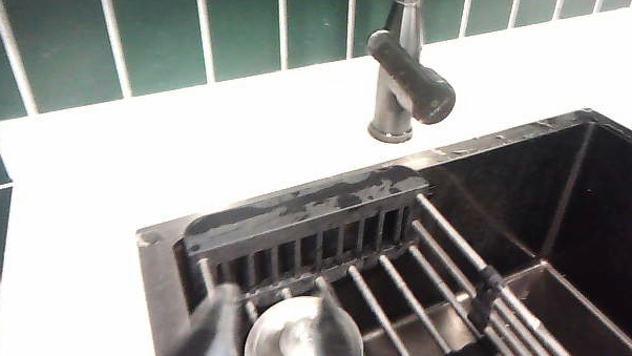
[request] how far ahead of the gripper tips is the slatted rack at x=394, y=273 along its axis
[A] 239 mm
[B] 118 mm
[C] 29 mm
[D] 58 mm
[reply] A
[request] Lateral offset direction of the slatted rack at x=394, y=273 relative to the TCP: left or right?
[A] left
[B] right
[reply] B
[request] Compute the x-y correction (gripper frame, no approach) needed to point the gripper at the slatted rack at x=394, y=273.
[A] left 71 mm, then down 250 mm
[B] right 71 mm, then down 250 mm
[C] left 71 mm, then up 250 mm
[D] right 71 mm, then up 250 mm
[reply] B
